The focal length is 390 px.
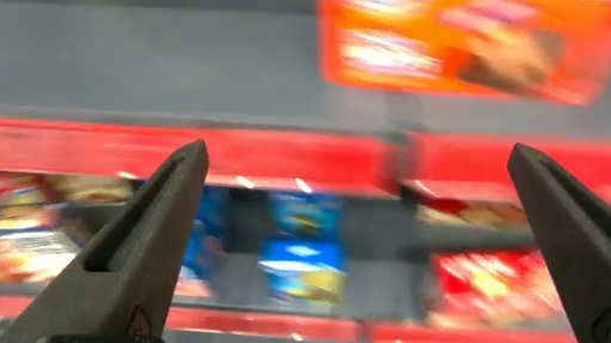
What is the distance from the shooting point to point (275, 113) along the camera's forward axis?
28.5 centimetres

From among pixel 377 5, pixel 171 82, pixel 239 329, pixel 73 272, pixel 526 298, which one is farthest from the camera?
pixel 239 329

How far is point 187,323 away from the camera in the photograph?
618 millimetres

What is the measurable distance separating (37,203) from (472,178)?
0.550 m

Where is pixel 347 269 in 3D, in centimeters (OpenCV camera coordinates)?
(6.9, 16.1, 63.8)

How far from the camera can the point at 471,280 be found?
513mm

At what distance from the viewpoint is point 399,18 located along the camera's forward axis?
9.87 inches

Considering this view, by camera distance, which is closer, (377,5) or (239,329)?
(377,5)

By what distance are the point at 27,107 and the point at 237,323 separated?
0.442m

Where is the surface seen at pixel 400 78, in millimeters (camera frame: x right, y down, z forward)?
(72, -70, 289)

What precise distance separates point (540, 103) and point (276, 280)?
398mm

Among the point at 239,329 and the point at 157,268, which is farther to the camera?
the point at 239,329

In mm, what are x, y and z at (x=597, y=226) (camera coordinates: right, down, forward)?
(67, 13, 84)

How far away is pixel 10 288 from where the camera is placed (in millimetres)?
630

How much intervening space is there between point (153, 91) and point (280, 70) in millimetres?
98

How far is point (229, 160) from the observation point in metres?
0.292

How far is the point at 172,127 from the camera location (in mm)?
285

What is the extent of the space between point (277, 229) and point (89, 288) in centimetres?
60.5

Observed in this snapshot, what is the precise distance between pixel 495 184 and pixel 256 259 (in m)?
0.444

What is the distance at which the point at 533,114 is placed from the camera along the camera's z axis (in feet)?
0.906

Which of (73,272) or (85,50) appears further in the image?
(85,50)

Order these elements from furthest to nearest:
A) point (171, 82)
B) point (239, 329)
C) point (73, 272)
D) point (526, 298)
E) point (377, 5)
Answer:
point (239, 329), point (526, 298), point (171, 82), point (377, 5), point (73, 272)

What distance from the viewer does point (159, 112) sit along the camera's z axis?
0.944 feet
